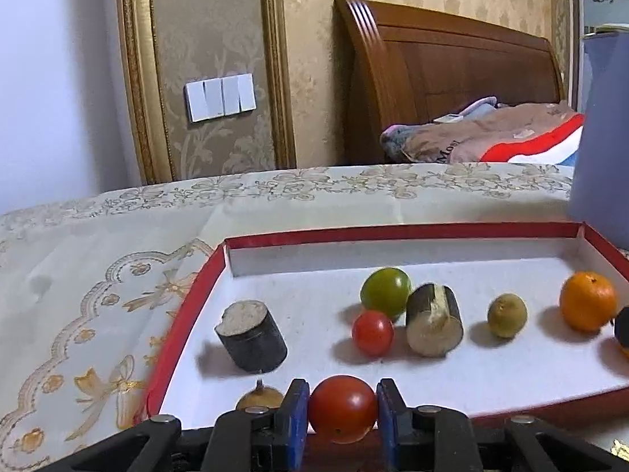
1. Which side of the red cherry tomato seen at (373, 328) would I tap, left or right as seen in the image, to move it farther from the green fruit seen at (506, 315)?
right
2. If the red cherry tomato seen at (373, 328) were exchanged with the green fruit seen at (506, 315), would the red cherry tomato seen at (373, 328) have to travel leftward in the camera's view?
no
